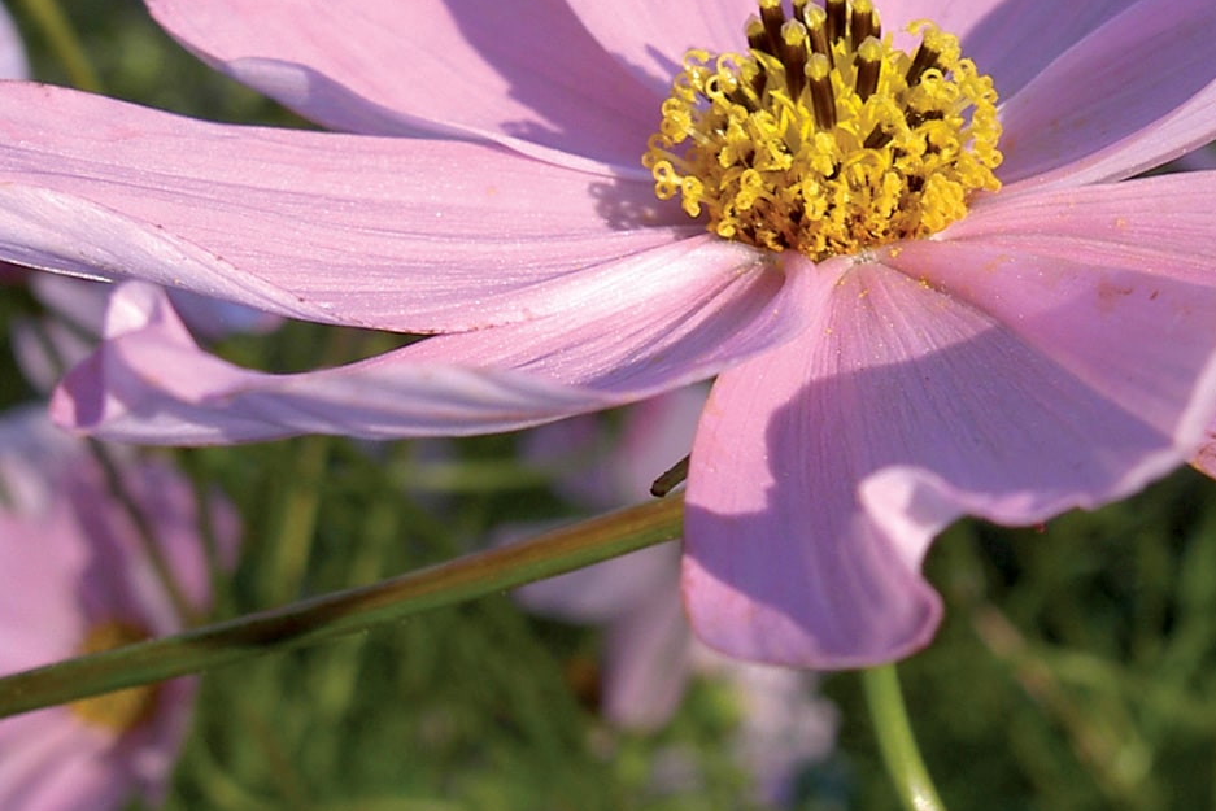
[request] Tell me the distance between the camera and the pink petal at pixel 450,371. [inches] Answer in JSON.
[reply] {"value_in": 4}
[request] Tell me the distance between the camera and the point at 267,182. [inches] Answer in JSON.
[reply] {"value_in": 5}
[request] Tell me the distance between the camera and the point at 195,199. [inches] Answer in JSON.
[reply] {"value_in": 5}
[request] Tell me the distance between the camera and the point at 906,378. [inches] Answer in JSON.
[reply] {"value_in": 4}
[request] Tell me the distance between the camera and the point at 746,265. [inches] Answer in JSON.
[reply] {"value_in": 5}
